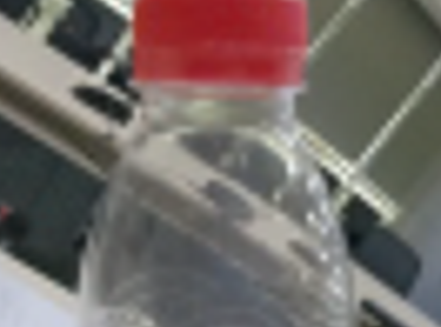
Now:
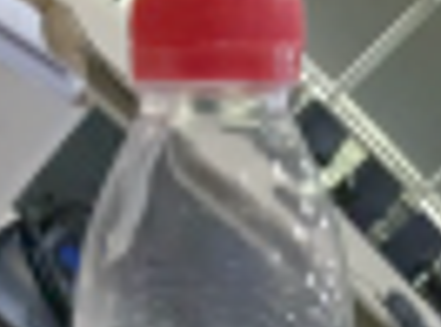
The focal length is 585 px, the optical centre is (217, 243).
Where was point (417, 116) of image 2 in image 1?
hidden
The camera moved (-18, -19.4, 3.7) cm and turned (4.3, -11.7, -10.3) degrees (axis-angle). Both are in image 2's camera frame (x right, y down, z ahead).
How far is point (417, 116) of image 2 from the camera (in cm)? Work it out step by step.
Match in image 1: hidden, so can't triangulate
Estimated depth: about 501.5 cm
